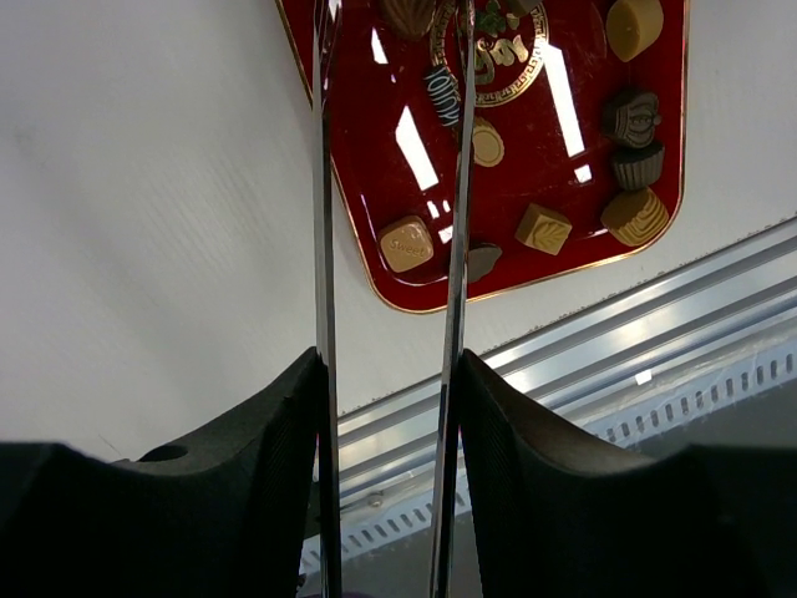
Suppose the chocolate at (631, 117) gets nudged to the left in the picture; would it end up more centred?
Yes.
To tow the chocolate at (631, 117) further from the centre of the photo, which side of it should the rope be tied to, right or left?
Right.
